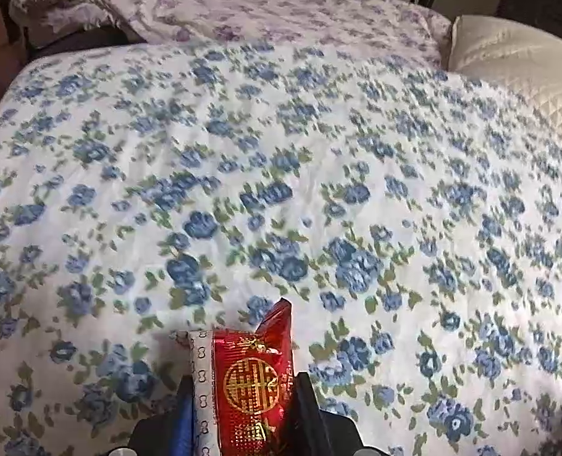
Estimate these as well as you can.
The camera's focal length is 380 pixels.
Prompt: Compute the depth of point (381, 203) in camera coordinates. (in inches) Number only.
Response: 7.7

Prompt: What is the Euclidean distance between point (417, 441) and point (235, 118), in inches? Number only.
Response: 7.6

Prompt: Depth check: is point (554, 381) in front of point (417, 441) from the camera's point of view?
Response: No.

